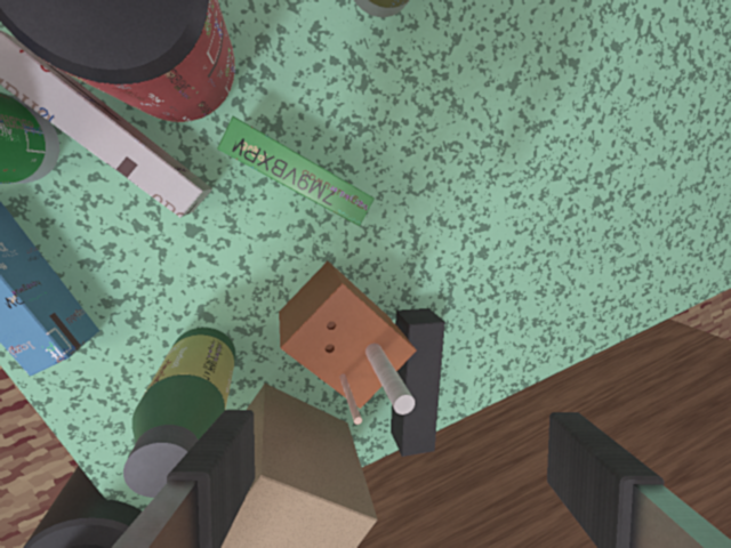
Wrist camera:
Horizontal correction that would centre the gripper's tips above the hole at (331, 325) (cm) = 1.2
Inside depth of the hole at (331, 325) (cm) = 0.4
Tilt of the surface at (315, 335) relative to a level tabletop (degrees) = 0
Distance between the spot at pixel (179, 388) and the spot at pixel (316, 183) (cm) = 13.7
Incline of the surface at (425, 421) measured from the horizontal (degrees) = 0
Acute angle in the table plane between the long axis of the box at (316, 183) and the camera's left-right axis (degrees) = 29
